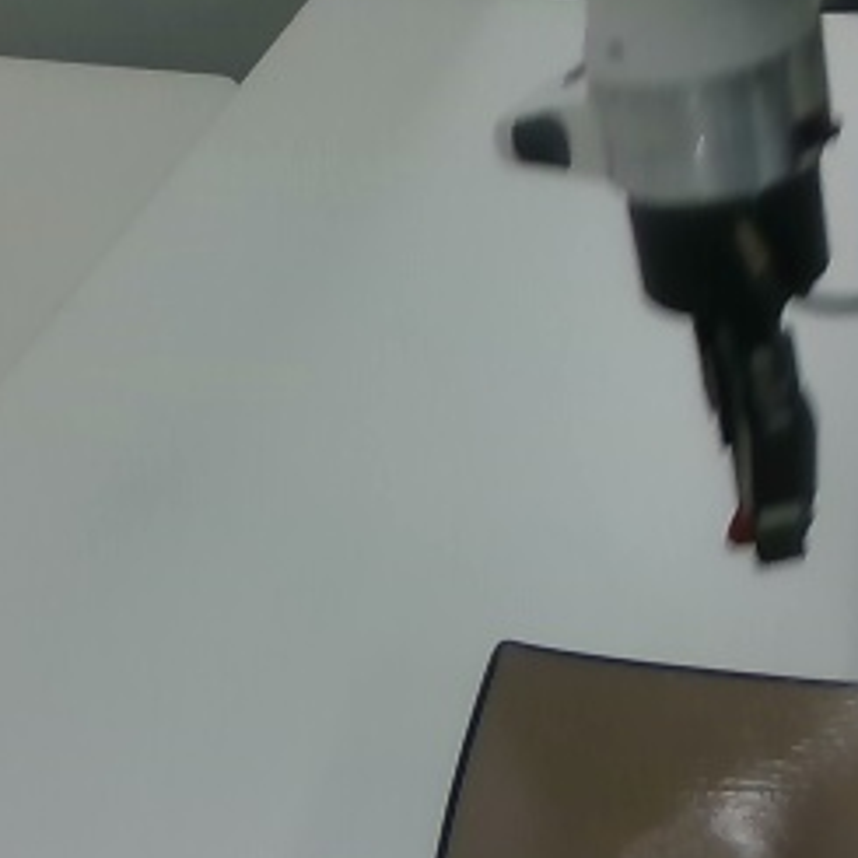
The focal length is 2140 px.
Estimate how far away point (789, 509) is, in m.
0.890
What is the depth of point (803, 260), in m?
0.829
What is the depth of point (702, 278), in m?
0.830
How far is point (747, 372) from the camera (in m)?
0.841
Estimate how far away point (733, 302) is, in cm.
83.1
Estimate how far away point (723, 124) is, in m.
0.785
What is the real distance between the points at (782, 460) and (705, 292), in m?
0.074
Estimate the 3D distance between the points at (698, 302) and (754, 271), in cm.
2.5
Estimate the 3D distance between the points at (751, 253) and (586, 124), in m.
0.080
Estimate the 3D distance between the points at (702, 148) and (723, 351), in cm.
10.4
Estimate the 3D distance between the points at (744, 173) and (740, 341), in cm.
7.3
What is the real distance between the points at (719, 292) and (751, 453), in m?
0.065
